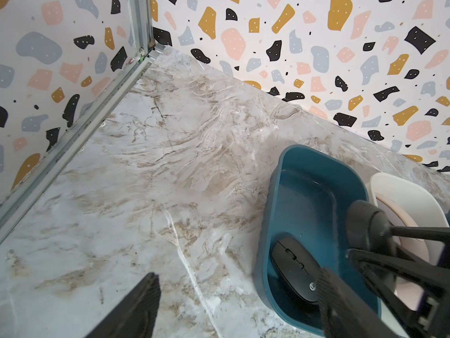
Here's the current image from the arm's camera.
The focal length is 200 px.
**Question:** To centre the black mouse at (295, 265) in view, should the wrist camera pan right or left?
**Answer:** right

**Question:** On which side of the black mouse at (295, 265), left or right as the camera sees it, should a brace go so it doesn't tip when the gripper pushes it sideways?
**Answer:** right

**Question:** Seen through the back of a slide of this image, which side holds the blue bin at (315, 186), left or right?
**Answer:** left

